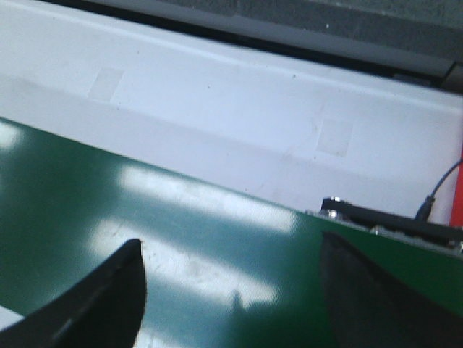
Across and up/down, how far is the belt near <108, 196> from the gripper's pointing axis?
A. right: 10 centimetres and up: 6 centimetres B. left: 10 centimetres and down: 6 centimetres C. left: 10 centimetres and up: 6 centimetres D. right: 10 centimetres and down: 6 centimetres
B
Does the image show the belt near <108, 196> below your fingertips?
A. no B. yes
A
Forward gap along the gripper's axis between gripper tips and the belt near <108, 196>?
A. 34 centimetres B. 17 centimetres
B
